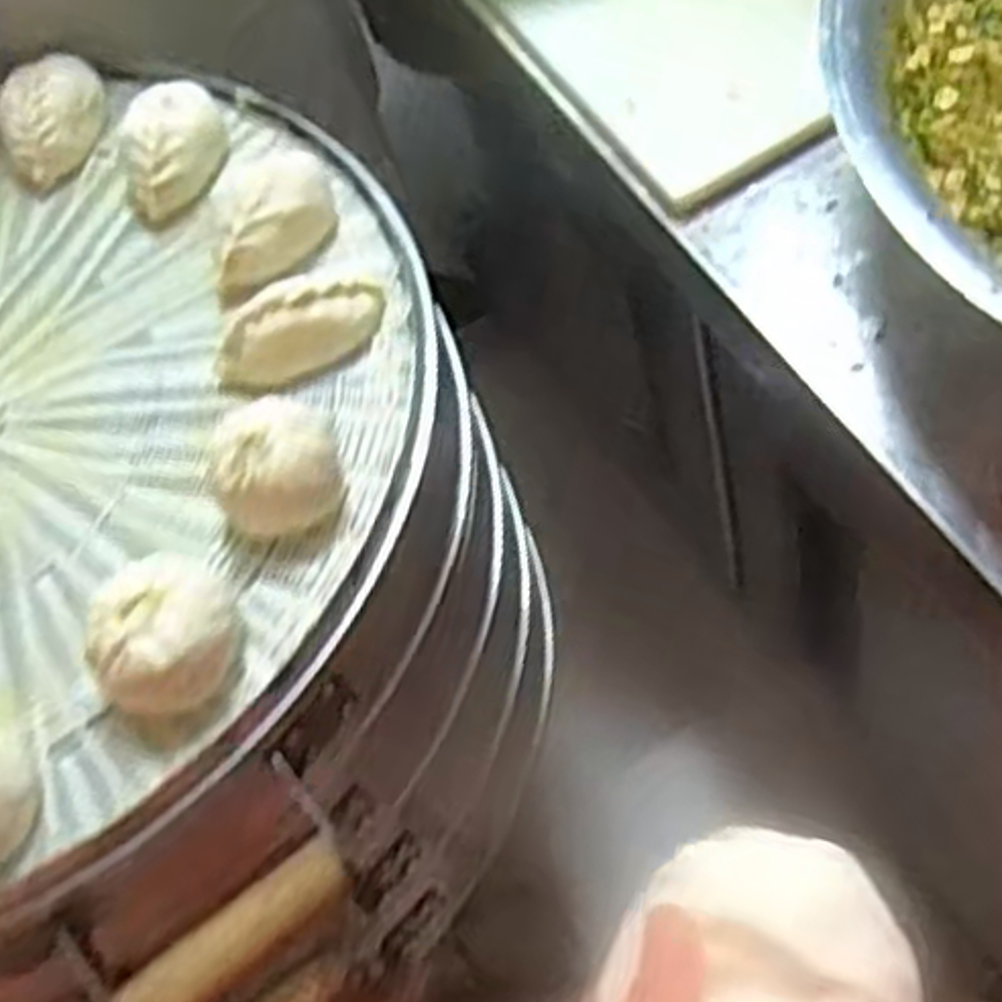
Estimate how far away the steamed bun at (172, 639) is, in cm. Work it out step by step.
Opposite edges: (163, 553), (163, 723)
True size ≈ 8.1 cm
Size in the image = 723 − 553 = 170 px
Focal length ≈ 1320 px
Depth = focal length × true size ÷ size in the image = 1320 × 8.1 ÷ 170 = 62.9 cm
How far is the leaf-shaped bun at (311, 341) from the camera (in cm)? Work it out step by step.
Opposite edges: (216, 360), (385, 301)
True size ≈ 9.8 cm
Size in the image = √((385 − 216)² + (360 − 301)²) = 179 px
Depth = focal length × true size ÷ size in the image = 1320 × 9.8 ÷ 179 = 72.3 cm
